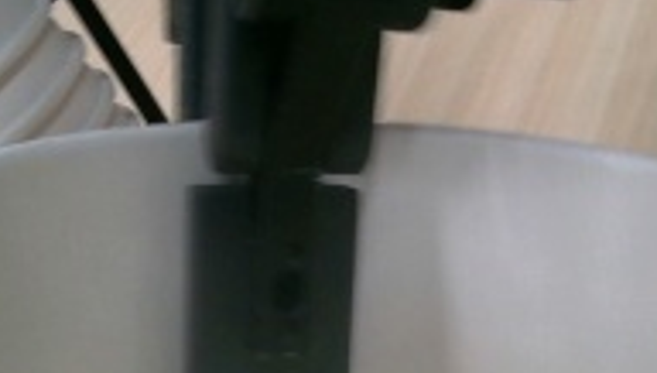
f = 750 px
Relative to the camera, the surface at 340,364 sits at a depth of 9.7 centimeters.
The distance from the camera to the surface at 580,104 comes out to 25.9 centimeters.
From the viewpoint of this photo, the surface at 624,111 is 24.8 centimeters away.
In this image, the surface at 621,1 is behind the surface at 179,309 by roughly 19.8 centimeters.
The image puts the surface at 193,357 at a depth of 9.3 centimeters.
